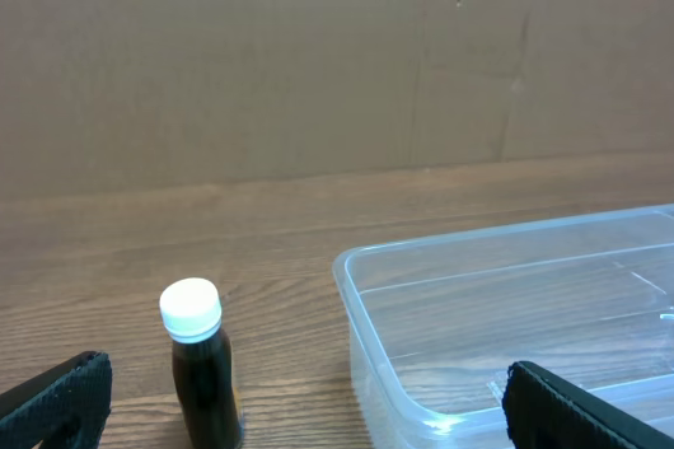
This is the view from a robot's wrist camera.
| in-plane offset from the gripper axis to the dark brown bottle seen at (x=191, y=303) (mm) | left by 58 / down by 52 |
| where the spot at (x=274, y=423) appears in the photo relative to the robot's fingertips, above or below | below |
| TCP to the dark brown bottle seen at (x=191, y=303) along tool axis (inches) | 4 |
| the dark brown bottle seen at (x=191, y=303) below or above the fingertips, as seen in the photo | above |
